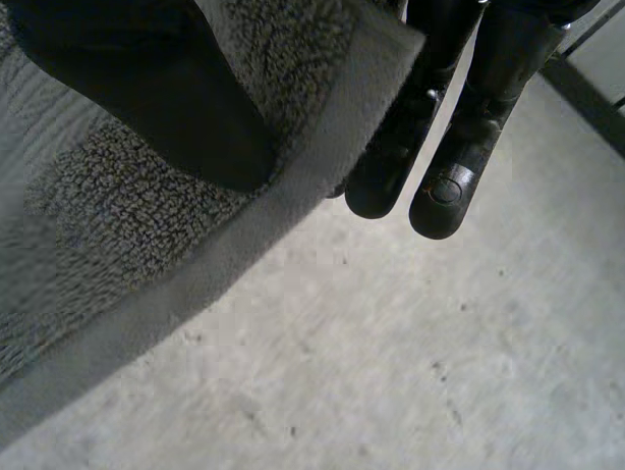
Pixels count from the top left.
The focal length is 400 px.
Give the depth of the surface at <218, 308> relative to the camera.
about 23.4 in
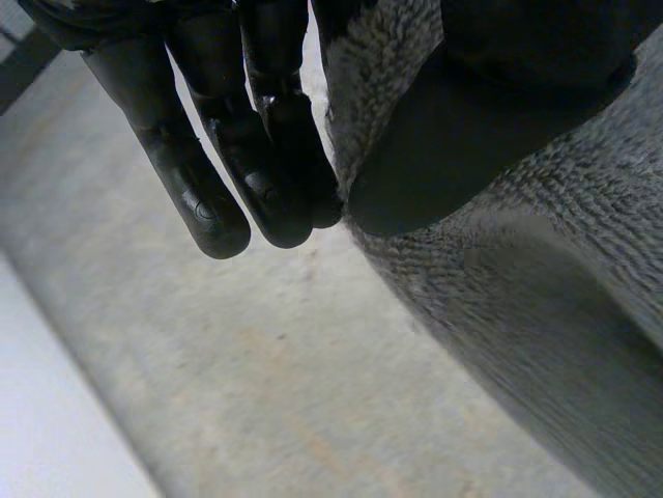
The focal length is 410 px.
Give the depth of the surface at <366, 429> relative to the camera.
about 21.8 in
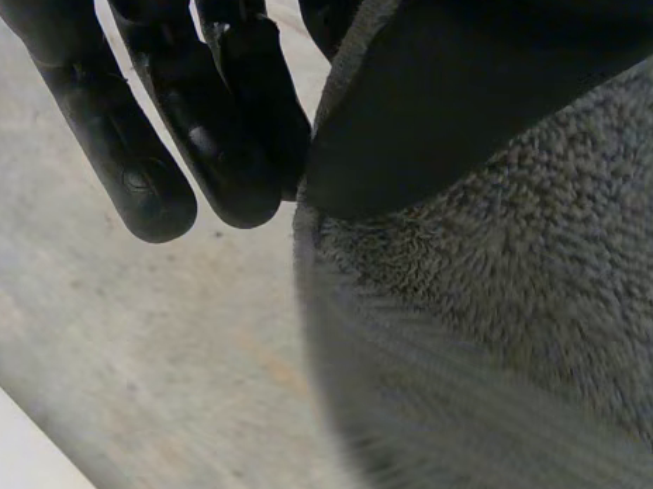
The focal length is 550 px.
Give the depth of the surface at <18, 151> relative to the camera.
about 26.2 in
